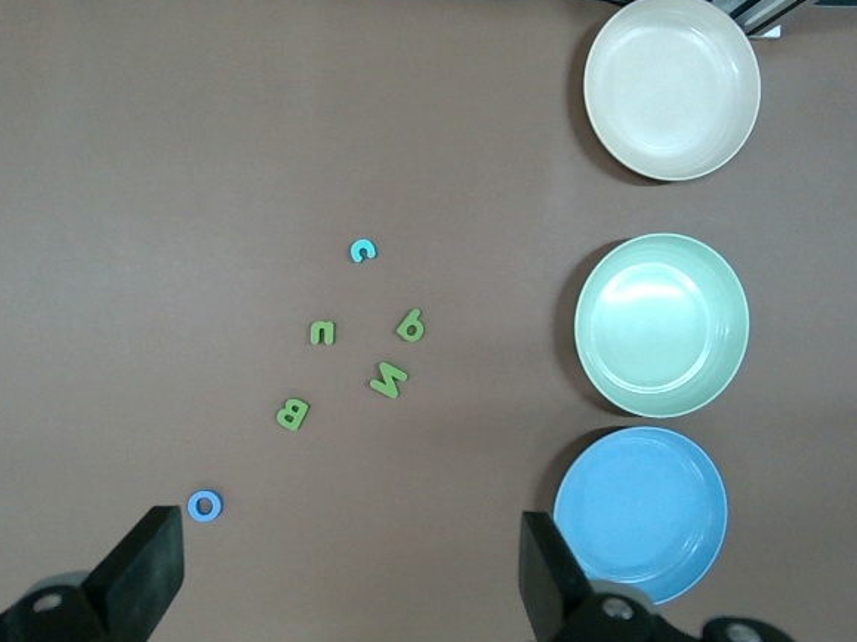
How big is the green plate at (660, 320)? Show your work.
Actual span ≈ 19.5 cm
Edge pixels: (661, 234), (661, 416)
Apparent span = 416 - 234 = 182 px
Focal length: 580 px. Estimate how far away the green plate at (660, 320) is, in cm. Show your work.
Distance from the camera = focal length × actual span / apparent span = 580 × 19.5 / 182 = 62.1 cm
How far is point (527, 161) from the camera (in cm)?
61.9
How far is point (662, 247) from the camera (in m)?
0.617
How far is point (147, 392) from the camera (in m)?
0.585
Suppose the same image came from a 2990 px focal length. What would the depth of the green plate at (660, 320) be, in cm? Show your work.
Distance from the camera = focal length × actual span / apparent span = 2990 × 19.5 / 182 = 320.4 cm
